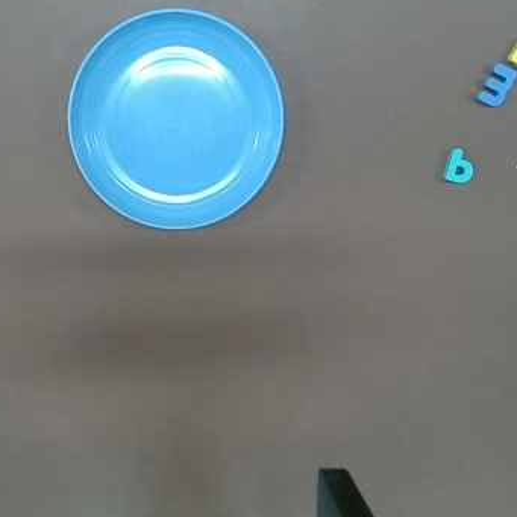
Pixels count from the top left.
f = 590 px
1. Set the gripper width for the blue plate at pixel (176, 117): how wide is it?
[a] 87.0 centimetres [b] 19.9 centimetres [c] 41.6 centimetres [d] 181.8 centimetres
b
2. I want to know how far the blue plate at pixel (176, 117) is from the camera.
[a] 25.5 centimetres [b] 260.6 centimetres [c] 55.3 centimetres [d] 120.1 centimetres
c
